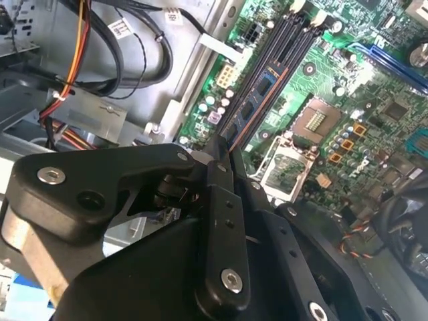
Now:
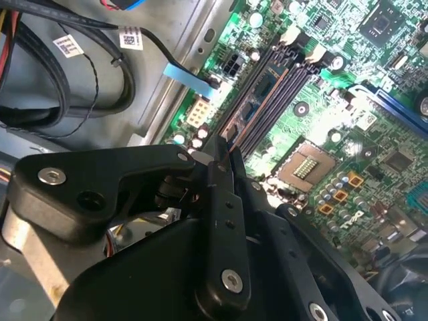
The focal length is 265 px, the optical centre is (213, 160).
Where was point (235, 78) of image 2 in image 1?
[254, 45]
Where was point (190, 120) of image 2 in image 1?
[220, 82]
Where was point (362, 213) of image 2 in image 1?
[367, 162]
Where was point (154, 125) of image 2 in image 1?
[188, 91]
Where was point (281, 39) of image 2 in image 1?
[291, 8]
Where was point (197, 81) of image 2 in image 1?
[225, 48]
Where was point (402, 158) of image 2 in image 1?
[398, 107]
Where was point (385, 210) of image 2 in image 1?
[387, 156]
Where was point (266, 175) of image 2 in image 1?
[282, 130]
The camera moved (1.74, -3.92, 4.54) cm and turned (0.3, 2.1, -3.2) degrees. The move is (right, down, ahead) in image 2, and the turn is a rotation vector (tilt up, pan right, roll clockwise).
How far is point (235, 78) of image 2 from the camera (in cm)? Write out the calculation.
Match in image 1: (254, 45)
Lens distortion: small
With the camera's turn undone = (254, 45) rotated by (-0.3, -2.1, 3.2) degrees = (250, 49)
Parallax in y = 49 - 78 = -29 px
Pixels from centre = 49 - 160 = -111 px
Depth = (focal length * move down - pixels from centre * move ahead) / parallax = (265 * (-3.92) - (-111) * 4.54) / (-29) = (-1038.8 - (-503.94)) / (-29) = -534.86 / (-29) = 18.4 cm
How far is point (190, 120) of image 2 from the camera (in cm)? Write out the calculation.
Match in image 1: (220, 82)
Lens distortion: small
With the camera's turn undone = (220, 82) rotated by (-0.3, -2.1, 3.2) degrees = (215, 84)
Parallax in y = 84 - 120 = -36 px
Pixels from centre = 84 - 160 = -76 px
Depth = (focal length * move down - pixels from centre * move ahead) / parallax = (265 * (-3.92) - (-76) * 4.54) / (-36) = (-1038.8 - (-345.04)) / (-36) = -693.76 / (-36) = 19.3 cm
